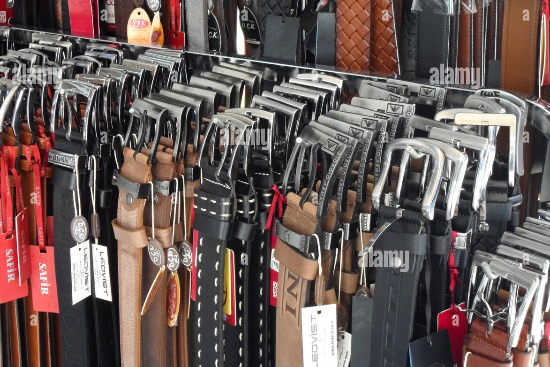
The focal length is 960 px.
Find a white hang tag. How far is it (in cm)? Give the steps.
Pixel: (80, 271)
Endpoints: (79, 302), (83, 241)
Apparent span = sqrt((83 - 79)**2 + (302 - 241)**2) = 61 px
Actual span ~ 7.5 cm
Distance = focal length * actual span / apparent span = 960 * 7.5 / 61 = 118.0 cm
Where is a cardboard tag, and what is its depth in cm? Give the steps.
Pixel: (229, 288)
Endpoints: (229, 248), (230, 324)
Apparent span = sqrt((230 - 229)**2 + (324 - 248)**2) = 76 px
Actual span ~ 8.7 cm
Distance = focal length * actual span / apparent span = 960 * 8.7 / 76 = 109.9 cm
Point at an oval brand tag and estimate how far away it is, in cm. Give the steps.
Pixel: (172, 299)
Endpoints: (171, 326), (174, 272)
Apparent span = sqrt((174 - 171)**2 + (326 - 272)**2) = 54 px
Actual span ~ 6.5 cm
Distance = focal length * actual span / apparent span = 960 * 6.5 / 54 = 115.6 cm
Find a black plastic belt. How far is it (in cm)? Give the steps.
Pixel: (212, 264)
Endpoints: (208, 365), (214, 167)
Apparent span = sqrt((214 - 208)**2 + (365 - 167)**2) = 198 px
Actual span ~ 22.4 cm
Distance = focal length * actual span / apparent span = 960 * 22.4 / 198 = 108.6 cm
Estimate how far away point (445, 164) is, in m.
0.97
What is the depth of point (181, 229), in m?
1.16
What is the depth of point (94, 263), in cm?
120.4
